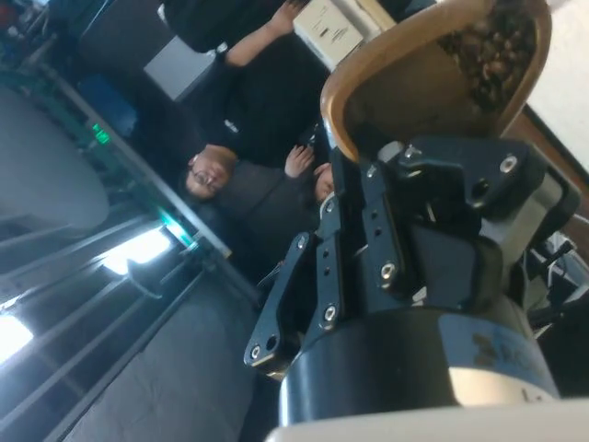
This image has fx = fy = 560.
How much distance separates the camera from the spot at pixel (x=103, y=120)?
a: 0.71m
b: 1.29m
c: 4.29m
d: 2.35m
c
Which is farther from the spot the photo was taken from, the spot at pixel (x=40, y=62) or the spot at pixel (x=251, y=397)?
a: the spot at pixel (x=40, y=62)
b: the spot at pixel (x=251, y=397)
a
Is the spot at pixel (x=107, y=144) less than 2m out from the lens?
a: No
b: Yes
a
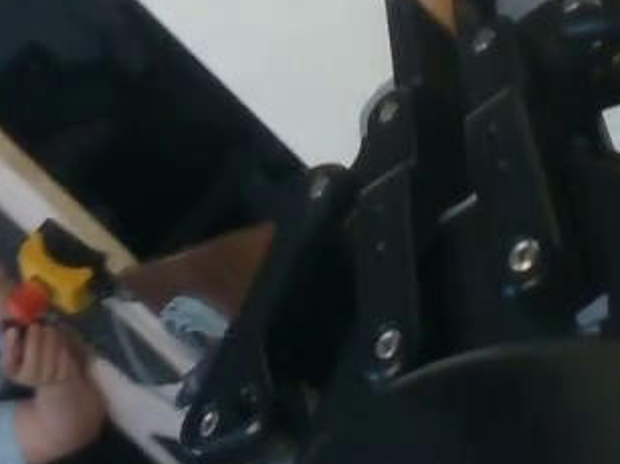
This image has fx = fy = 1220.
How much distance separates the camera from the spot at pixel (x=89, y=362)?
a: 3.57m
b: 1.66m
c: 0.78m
b
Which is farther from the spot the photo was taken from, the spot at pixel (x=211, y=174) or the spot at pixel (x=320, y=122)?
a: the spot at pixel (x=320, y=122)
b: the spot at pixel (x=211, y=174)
b
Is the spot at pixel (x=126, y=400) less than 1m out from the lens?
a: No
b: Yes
a
